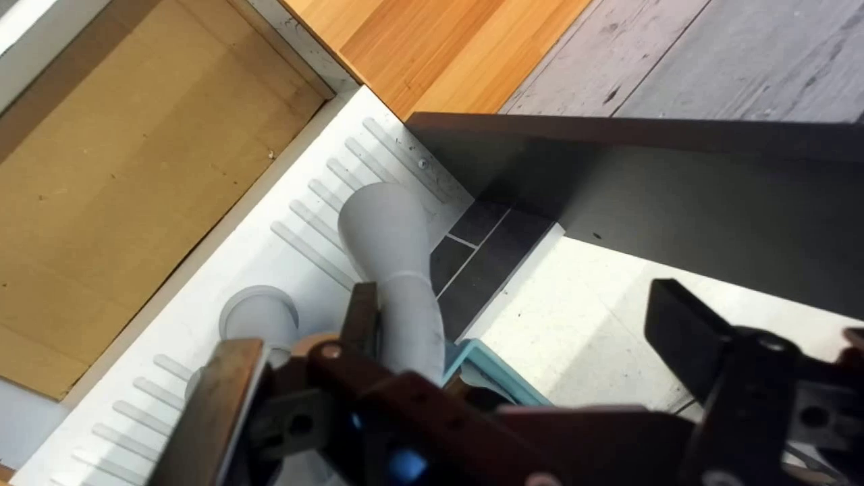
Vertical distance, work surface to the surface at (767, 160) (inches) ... 9.5
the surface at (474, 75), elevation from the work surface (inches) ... 0.0
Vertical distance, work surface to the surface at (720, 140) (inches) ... 8.9
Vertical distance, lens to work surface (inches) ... 13.2
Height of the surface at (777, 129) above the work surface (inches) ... 9.4
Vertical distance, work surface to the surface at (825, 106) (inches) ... 8.5
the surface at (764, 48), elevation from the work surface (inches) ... 6.8
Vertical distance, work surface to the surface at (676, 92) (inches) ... 5.9
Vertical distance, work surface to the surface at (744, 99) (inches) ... 7.2
